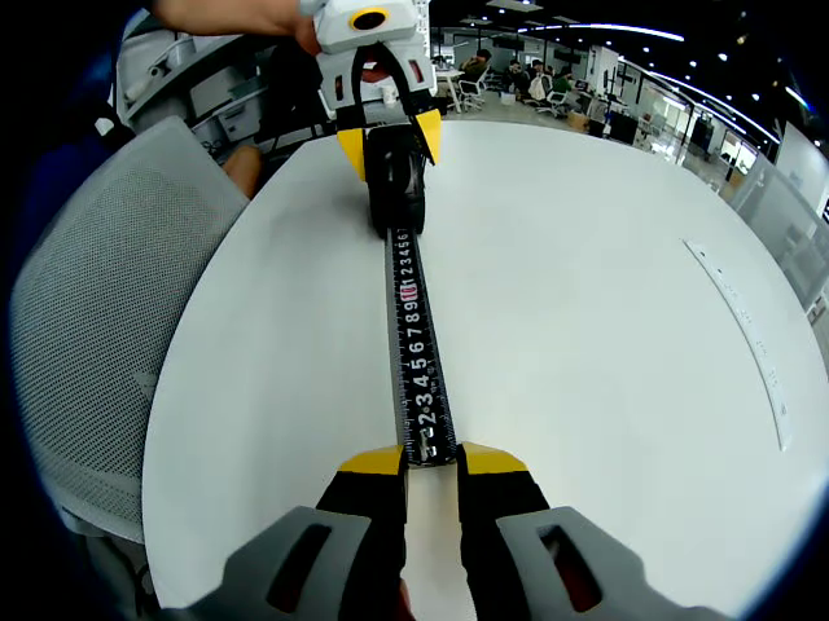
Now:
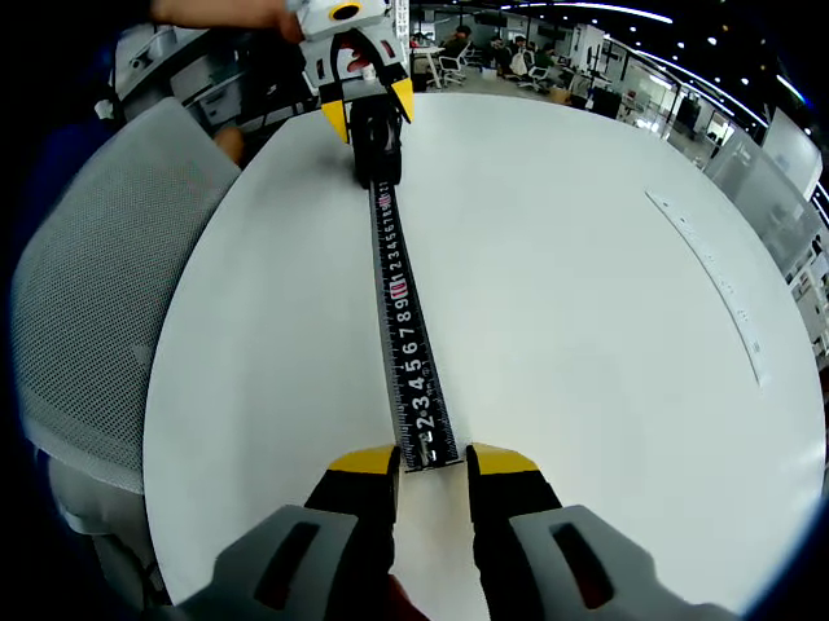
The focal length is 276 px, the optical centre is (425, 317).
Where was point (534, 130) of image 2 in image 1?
[563, 164]
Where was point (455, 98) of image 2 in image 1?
[476, 127]
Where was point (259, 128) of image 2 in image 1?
[271, 150]
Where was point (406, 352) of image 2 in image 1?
moved
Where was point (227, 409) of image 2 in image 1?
[229, 486]
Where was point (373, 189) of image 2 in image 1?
[391, 238]
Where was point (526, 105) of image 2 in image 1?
[552, 135]
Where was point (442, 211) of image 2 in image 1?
[471, 270]
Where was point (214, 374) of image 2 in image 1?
[214, 445]
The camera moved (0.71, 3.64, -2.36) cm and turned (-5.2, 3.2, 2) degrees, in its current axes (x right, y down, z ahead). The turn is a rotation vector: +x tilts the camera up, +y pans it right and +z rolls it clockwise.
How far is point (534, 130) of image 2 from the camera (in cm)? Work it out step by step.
In image 1: (563, 164)
Lens distortion: too large to triangulate
Depth ≈ 34.8 cm
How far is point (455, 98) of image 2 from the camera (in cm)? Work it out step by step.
In image 1: (476, 127)
Lens distortion: too large to triangulate
Depth ≈ 43.9 cm
